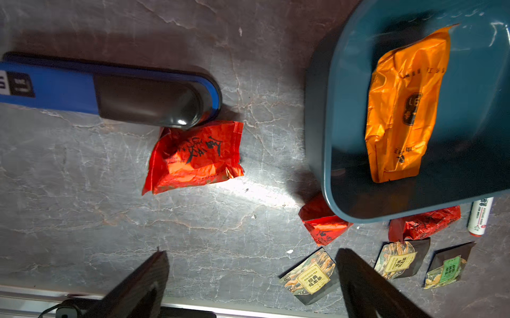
**Question:** Is the orange tea bag at (409, 71) to the right of the small crinkly red foil packet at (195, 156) or to the left of it, in the image?
1: left
2: right
**Answer:** 2

**Question:** If the robot picked up the small crinkly red foil packet and carried it over to the orange tea bag at (409, 71), would it move up or down in the image?
1: up
2: down
**Answer:** 1

